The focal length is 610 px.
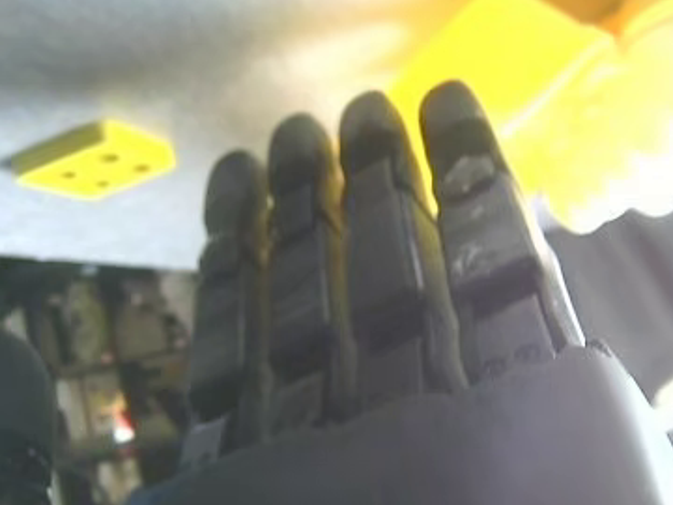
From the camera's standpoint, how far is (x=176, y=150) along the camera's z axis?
0.237m

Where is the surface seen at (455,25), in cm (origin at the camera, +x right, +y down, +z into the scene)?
(3.2, -6.2, 18.2)

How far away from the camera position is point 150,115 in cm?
20.3

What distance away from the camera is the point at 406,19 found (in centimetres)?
19.0

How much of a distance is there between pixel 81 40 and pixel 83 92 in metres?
0.026

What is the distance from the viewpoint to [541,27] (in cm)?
17.2

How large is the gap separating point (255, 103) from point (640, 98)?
0.393 feet

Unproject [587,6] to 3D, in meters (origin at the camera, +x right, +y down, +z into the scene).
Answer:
(0.079, -0.077, 0.212)

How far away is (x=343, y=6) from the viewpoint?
17.3 cm

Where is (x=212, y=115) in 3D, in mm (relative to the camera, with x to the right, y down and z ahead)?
(-43, -47, 216)

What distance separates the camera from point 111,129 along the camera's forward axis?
0.657 feet

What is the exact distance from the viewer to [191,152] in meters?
0.243

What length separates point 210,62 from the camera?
0.181m

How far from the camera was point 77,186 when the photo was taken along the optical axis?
0.221 metres
